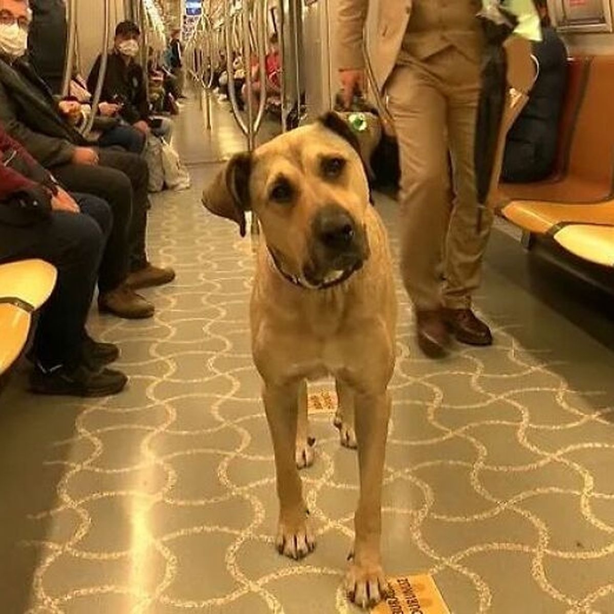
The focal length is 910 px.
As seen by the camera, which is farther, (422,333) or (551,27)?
(551,27)

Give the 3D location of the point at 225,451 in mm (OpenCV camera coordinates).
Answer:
(-217, 386, 2428)

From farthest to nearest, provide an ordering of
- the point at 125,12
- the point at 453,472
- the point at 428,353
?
the point at 125,12 → the point at 428,353 → the point at 453,472

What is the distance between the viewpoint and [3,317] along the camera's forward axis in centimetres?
197

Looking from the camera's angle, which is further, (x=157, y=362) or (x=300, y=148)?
(x=157, y=362)

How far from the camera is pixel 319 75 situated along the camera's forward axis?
6191 millimetres

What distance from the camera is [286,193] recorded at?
5.36ft

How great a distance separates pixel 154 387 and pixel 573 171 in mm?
2054

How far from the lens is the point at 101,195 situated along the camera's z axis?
11.2 feet

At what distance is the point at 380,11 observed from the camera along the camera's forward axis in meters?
2.89

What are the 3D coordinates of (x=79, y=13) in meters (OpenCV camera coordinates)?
(-1.54, -1.99, 6.15)

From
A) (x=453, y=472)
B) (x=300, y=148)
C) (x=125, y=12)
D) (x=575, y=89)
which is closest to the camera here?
(x=300, y=148)

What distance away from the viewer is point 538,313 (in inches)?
136

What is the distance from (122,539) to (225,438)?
556 millimetres

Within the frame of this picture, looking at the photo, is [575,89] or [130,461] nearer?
[130,461]

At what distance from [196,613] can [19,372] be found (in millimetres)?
1553

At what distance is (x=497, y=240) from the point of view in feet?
15.1

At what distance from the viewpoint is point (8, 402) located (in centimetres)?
279

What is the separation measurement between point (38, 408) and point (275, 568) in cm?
119

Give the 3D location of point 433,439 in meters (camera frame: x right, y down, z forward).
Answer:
(0.34, 0.36, 2.44)

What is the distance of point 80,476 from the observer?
2316 mm

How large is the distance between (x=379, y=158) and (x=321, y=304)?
422 centimetres

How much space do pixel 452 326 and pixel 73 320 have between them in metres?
1.31
